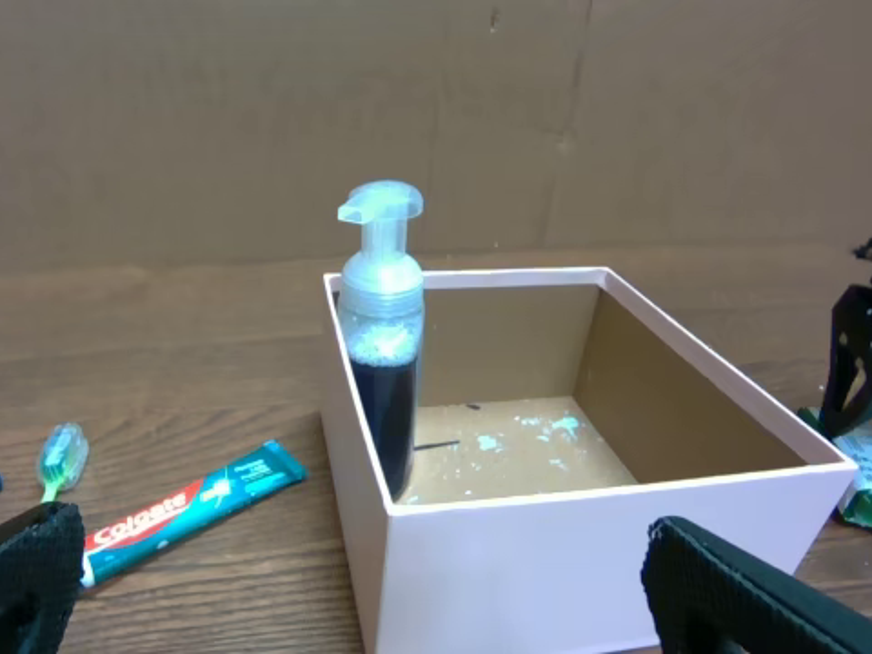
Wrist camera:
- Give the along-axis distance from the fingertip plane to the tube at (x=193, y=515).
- 0.15 m
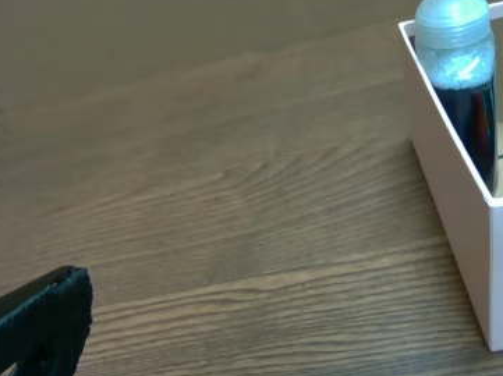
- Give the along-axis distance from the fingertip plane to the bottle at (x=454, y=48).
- 0.18 m
